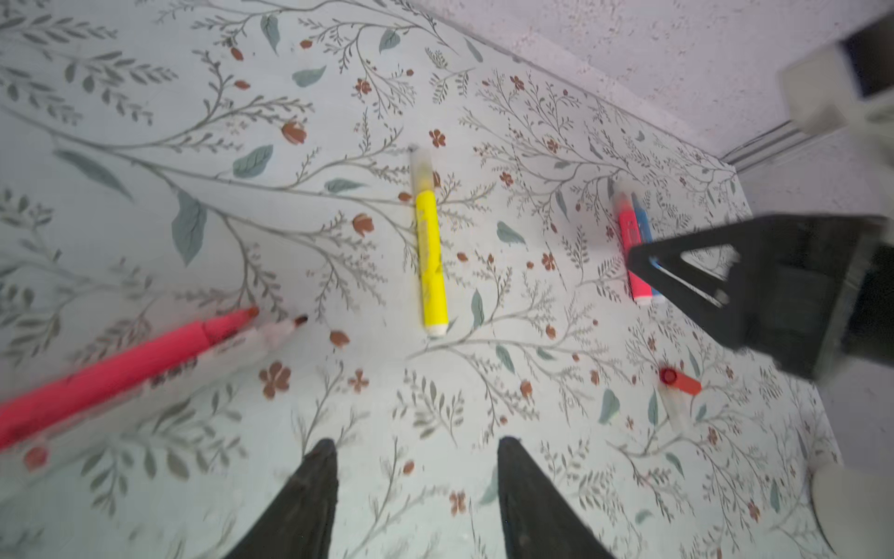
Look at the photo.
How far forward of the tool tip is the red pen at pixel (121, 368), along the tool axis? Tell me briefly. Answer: It's 1.8 inches.
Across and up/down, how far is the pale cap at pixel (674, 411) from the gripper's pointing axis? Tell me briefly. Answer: You'd move 9.7 inches to the right and 6.2 inches down.
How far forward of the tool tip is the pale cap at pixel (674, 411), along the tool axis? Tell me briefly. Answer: It's 5.9 inches.
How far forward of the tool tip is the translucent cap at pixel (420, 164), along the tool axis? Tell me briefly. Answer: It's 7.9 inches.
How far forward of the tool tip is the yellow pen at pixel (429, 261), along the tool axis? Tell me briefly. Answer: It's 5.5 inches.
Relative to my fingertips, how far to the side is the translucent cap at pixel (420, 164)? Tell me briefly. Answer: From here, 0.1 inches to the right.
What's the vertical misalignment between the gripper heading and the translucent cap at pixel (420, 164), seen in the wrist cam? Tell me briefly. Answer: Just 2.0 inches up.
